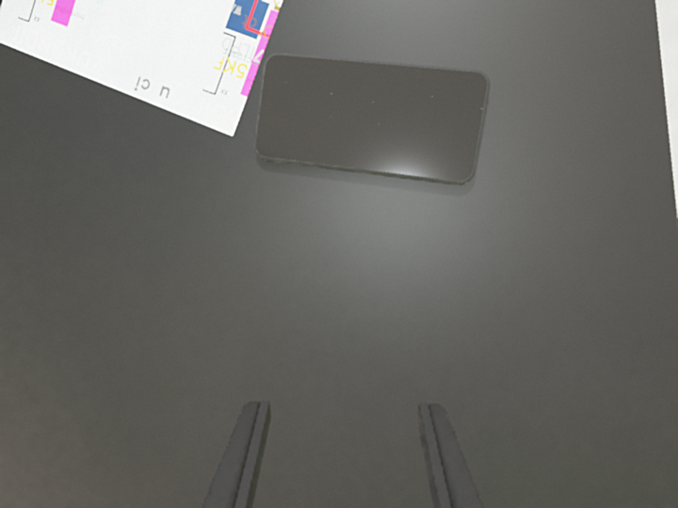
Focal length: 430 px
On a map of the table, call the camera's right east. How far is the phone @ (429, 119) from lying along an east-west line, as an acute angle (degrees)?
8

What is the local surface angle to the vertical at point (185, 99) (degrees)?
90

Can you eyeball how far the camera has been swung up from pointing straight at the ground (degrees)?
10

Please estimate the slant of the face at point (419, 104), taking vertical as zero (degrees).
90

